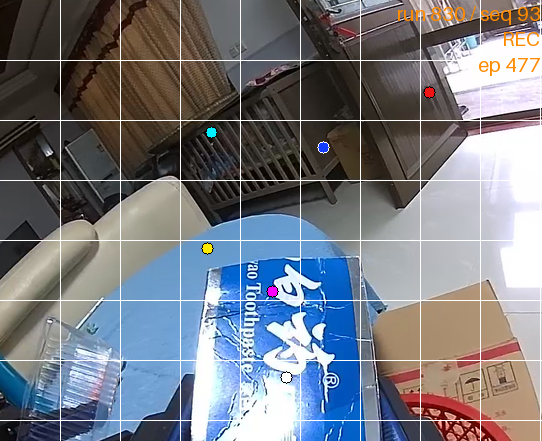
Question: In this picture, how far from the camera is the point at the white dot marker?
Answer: Estimated at 10.0 cm.

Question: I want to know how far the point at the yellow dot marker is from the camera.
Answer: About 83.5 cm from the camera.

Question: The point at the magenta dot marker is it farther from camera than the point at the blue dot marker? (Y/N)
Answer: N

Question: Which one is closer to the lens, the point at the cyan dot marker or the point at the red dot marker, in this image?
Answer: The point at the red dot marker is nearer the lens.

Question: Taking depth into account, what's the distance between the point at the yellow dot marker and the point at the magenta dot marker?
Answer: ~73.0 cm

